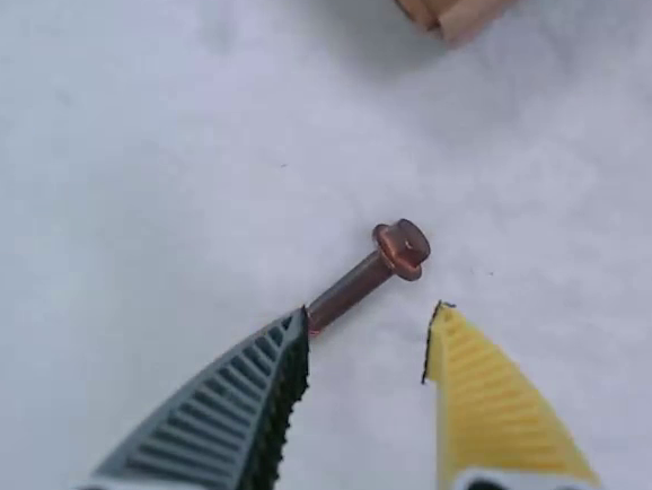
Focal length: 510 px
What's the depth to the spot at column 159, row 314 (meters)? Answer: Depth: 0.200 meters.
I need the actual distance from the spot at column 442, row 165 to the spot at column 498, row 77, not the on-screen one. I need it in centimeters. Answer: I'd say 2.9 centimeters.
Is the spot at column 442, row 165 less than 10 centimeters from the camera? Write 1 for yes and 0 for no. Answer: 0
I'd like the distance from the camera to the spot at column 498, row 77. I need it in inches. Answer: I'd say 5.7 inches.
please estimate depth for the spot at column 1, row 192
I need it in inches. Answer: Close to 8.0 inches.
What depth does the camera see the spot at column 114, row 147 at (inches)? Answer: 7.2 inches from the camera.
